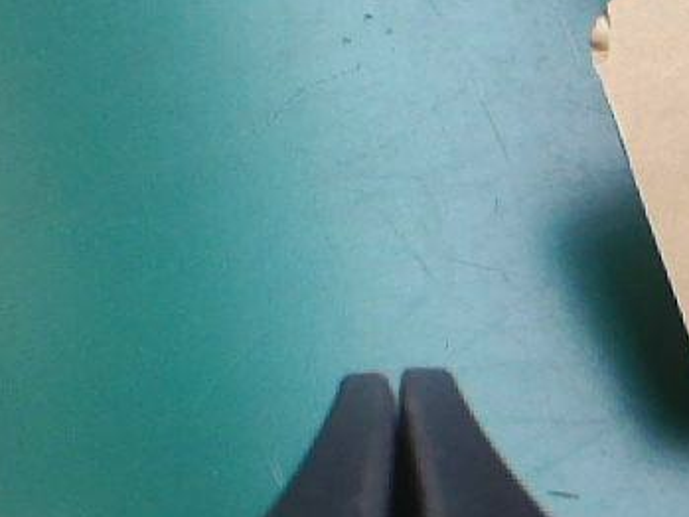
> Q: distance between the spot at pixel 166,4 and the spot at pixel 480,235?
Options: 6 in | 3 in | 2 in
6 in
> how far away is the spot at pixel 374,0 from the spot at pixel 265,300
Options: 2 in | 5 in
5 in
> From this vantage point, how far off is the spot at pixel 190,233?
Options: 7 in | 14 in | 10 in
14 in
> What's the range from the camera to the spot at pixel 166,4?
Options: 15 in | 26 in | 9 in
15 in
